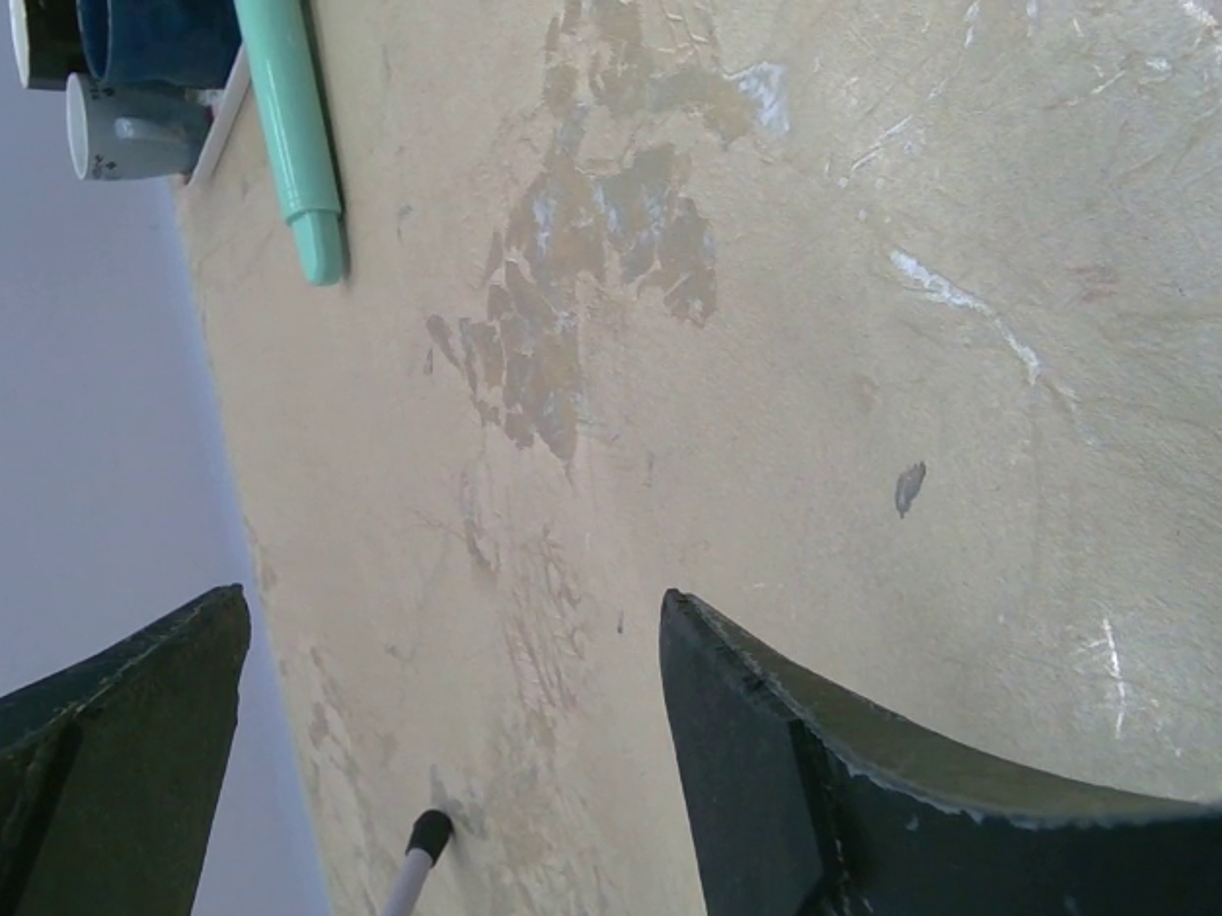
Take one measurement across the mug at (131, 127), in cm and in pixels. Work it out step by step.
True size ≈ 9.1 cm
Endpoints: (69, 127), (209, 127)
Apparent size = 209 - 69 = 140 px
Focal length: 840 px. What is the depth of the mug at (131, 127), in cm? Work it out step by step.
Depth = focal length × true size / apparent size = 840 × 9.1 / 140 = 54.6 cm
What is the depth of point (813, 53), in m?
0.212
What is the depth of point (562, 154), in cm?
29.7
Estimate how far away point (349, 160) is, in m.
0.436
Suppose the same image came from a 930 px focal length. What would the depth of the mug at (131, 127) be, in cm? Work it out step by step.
Depth = focal length × true size / apparent size = 930 × 9.1 / 140 = 60.5 cm
